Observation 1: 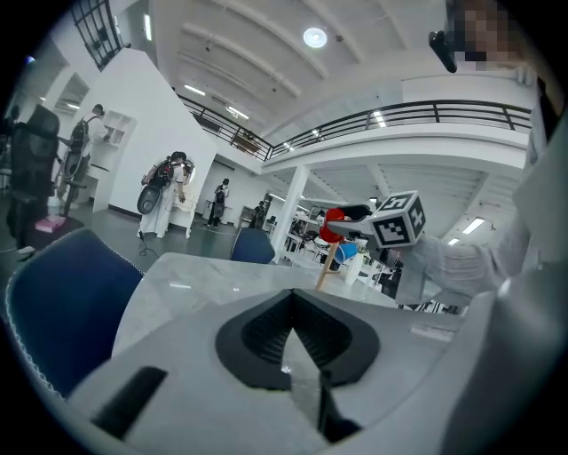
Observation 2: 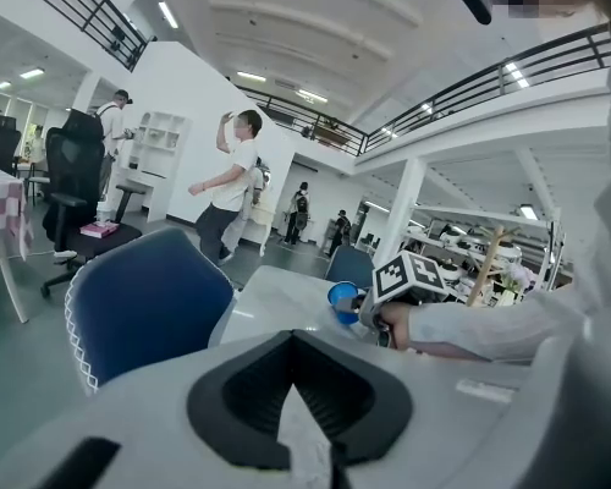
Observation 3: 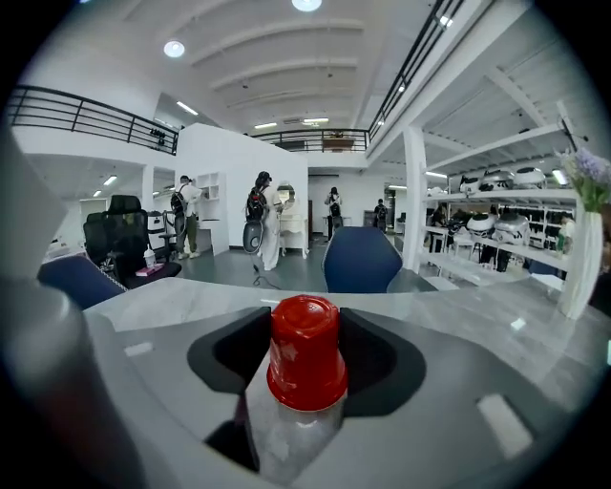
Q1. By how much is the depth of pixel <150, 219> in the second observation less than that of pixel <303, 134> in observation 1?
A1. 1.20 m.

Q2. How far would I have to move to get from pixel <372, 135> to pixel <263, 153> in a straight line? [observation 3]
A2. About 3.65 m.

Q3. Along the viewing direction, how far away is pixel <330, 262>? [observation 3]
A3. About 0.71 m.

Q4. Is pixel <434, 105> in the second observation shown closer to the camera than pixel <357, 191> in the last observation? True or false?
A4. True.

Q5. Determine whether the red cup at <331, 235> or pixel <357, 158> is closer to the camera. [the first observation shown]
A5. The red cup at <331, 235>.

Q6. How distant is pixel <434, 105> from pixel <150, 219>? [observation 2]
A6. About 5.37 m.

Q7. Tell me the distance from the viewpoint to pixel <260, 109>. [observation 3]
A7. About 5.48 m.

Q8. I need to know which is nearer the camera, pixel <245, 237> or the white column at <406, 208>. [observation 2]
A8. The white column at <406, 208>.

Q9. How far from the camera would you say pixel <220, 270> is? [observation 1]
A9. About 0.44 m.

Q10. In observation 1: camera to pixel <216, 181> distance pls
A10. About 4.72 m.

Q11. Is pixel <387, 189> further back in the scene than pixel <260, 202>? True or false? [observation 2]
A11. True.

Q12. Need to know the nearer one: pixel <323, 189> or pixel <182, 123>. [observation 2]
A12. Pixel <182, 123>.

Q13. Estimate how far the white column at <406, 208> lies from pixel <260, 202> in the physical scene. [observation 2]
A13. About 2.46 m.

